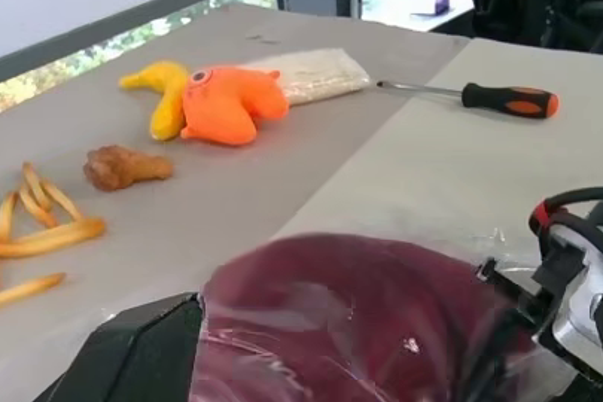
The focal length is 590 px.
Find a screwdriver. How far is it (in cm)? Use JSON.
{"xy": [518, 101], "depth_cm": 50.8}
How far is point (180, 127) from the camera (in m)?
0.498
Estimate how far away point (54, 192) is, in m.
0.435
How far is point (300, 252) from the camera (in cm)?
29.4
